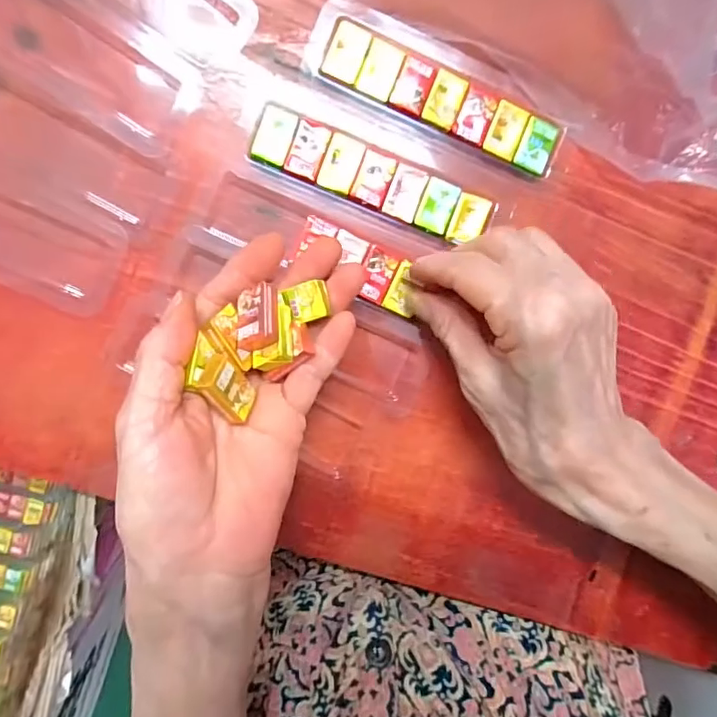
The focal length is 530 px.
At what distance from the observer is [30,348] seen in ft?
0.844

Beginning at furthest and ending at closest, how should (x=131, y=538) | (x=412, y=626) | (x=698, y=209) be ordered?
(x=412, y=626) > (x=698, y=209) > (x=131, y=538)

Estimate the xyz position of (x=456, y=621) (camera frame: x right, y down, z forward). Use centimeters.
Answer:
(6.0, 16.0, 32.0)

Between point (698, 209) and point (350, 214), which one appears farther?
point (698, 209)

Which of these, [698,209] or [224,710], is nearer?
[224,710]

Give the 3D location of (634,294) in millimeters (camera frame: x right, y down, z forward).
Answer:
(148, -35, 283)

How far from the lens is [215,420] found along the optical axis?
0.219 meters

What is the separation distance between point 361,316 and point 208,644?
156 mm

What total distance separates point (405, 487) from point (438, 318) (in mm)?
96

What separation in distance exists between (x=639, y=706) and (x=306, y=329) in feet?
1.147

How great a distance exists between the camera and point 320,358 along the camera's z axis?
0.734 feet

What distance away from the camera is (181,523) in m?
0.186

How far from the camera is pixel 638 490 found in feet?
0.711

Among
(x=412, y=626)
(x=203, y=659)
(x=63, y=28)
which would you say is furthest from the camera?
(x=412, y=626)

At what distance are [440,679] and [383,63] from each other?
1.064 ft

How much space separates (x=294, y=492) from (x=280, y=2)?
0.788 feet

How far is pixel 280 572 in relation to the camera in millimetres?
379

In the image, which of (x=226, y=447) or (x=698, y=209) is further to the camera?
(x=698, y=209)

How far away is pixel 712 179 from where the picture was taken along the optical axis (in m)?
0.272

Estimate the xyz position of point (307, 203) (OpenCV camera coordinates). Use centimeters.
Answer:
(-2.5, -7.5, 25.5)

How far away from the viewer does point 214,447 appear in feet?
0.692

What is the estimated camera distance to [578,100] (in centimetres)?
26.0

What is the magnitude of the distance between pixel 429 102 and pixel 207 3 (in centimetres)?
11.3
